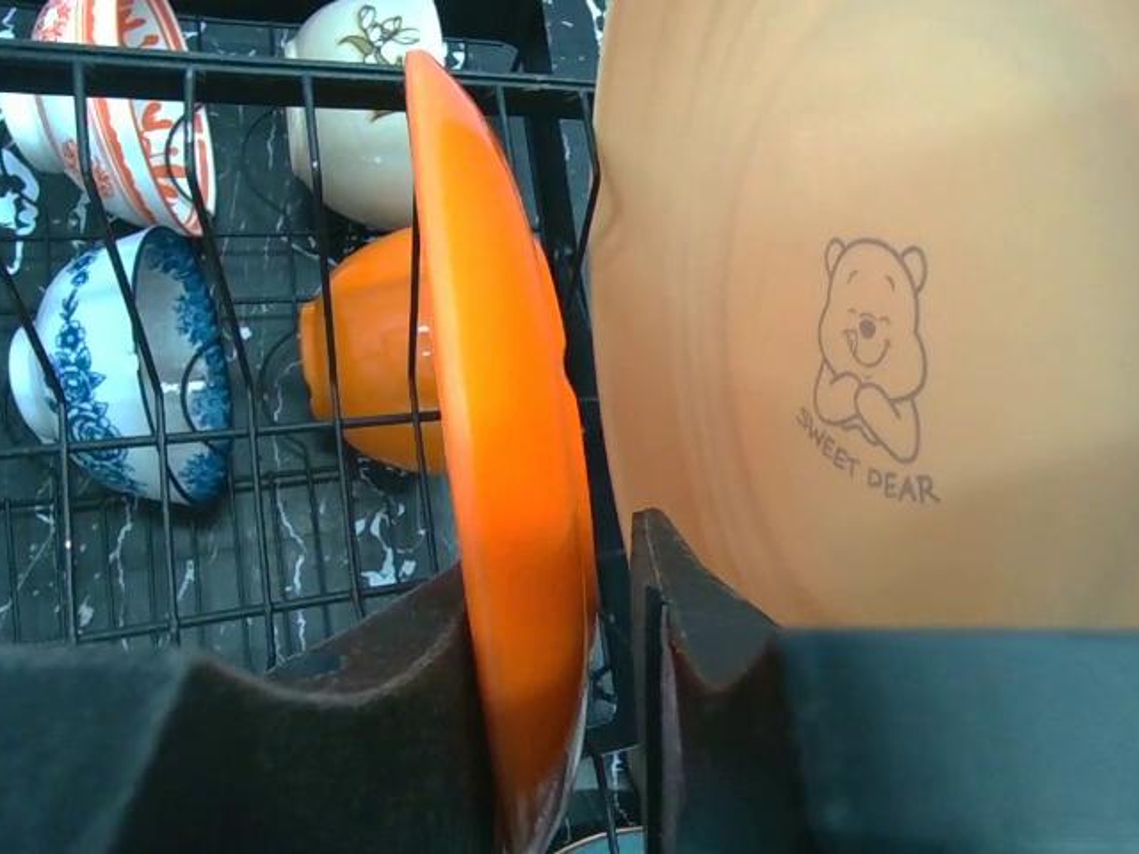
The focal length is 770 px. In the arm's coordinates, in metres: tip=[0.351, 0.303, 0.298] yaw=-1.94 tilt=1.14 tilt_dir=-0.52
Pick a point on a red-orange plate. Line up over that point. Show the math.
Red-orange plate: pixel (511, 431)
Where the gripper would land: (441, 595)
Offset right in the picture ≈ -0.022 m, ignoring height (the point only appears right of the landing spot because of the viewpoint)
Offset up in the picture ≈ 0.005 m
Picture right, in the arm's axes = (cos(yaw), sin(yaw)) = (cos(-1.94), sin(-1.94)) = (-0.361, -0.933)
Picture up, in the arm's axes = (-sin(yaw), cos(yaw)) = (0.933, -0.361)
Move = offset right · picture right + offset up · picture up = -0.022 · (-0.361, -0.933) + 0.005 · (0.933, -0.361) = (0.013, 0.019) m
New position = tip + move = (0.351, 0.303) + (0.013, 0.019) = (0.364, 0.322) m
Length of the move = √(0.013² + 0.019²) = 0.023 m
Lined up to begin with (within 0.02 m)? 0.023 ≥ 0.02, so no
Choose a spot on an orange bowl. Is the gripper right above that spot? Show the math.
Orange bowl: pixel (371, 276)
Where the gripper would land: (441, 595)
Offset right in the picture ≈ -0.045 m
Offset up in the picture ≈ 0.127 m
Picture right, in the arm's axes = (cos(yaw), sin(yaw)) = (cos(-1.94), sin(-1.94)) = (-0.361, -0.933)
Picture up, in the arm's axes = (-sin(yaw), cos(yaw)) = (0.933, -0.361)
Move = offset right · picture right + offset up · picture up = -0.045 · (-0.361, -0.933) + 0.127 · (0.933, -0.361) = (0.135, -0.004) m
New position = tip + move = (0.351, 0.303) + (0.135, -0.004) = (0.486, 0.299) m
Length of the move = √(0.135² + (-0.004)²) = 0.135 m
Lined up (within 0.02 m)? 0.135 ≥ 0.02, so no
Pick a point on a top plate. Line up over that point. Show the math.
Top plate: pixel (983, 249)
Where the gripper would land: (441, 595)
Offset right in the picture ≈ 0.046 m
Offset up in the picture ≈ 0.035 m
Picture right, in the arm's axes = (cos(yaw), sin(yaw)) = (cos(-1.94), sin(-1.94)) = (-0.361, -0.933)
Picture up, in the arm's axes = (-sin(yaw), cos(yaw)) = (0.933, -0.361)
Move = offset right · picture right + offset up · picture up = 0.046 · (-0.361, -0.933) + 0.035 · (0.933, -0.361) = (0.016, -0.056) m
New position = tip + move = (0.351, 0.303) + (0.016, -0.056) = (0.367, 0.247) m
Length of the move = √(0.016² + (-0.056)²) = 0.058 m
Lined up to begin with (within 0.02 m)? 0.058 ≥ 0.02, so no
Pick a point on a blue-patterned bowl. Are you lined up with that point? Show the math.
Blue-patterned bowl: pixel (82, 321)
Where the gripper would land: (441, 595)
Offset right in the picture ≈ -0.142 m
Offset up in the picture ≈ 0.091 m
Picture right, in the arm's axes = (cos(yaw), sin(yaw)) = (cos(-1.94), sin(-1.94)) = (-0.361, -0.933)
Picture up, in the arm's axes = (-sin(yaw), cos(yaw)) = (0.933, -0.361)
Move = offset right · picture right + offset up · picture up = -0.142 · (-0.361, -0.933) + 0.091 · (0.933, -0.361) = (0.136, 0.100) m
New position = tip + move = (0.351, 0.303) + (0.136, 0.100) = (0.487, 0.403) m
Length of the move = √(0.136² + 0.100²) = 0.169 m
Lined up (within 0.02 m)? 0.169 ≥ 0.02, so no
